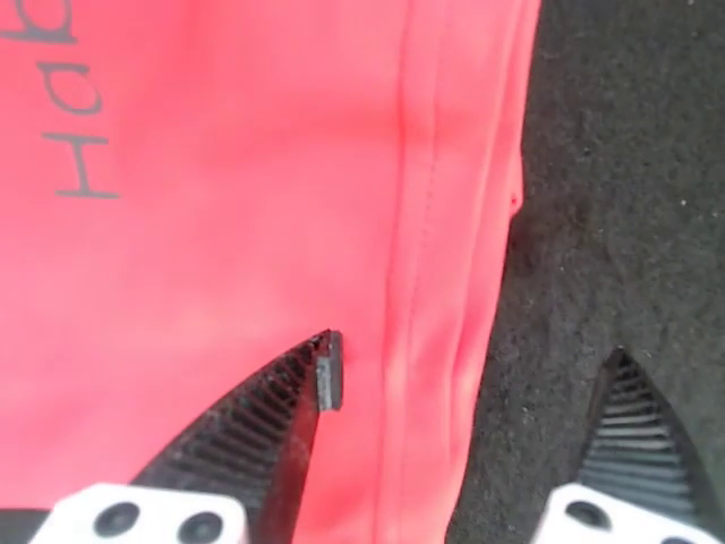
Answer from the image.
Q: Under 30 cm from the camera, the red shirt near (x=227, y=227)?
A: yep
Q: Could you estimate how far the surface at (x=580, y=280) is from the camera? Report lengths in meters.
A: around 0.144 m
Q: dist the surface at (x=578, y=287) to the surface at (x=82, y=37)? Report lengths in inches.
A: around 5.7 in
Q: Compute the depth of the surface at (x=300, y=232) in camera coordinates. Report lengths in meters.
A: around 0.136 m
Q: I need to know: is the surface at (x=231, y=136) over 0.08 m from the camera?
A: yep
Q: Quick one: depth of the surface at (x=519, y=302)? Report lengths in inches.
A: around 5.9 in
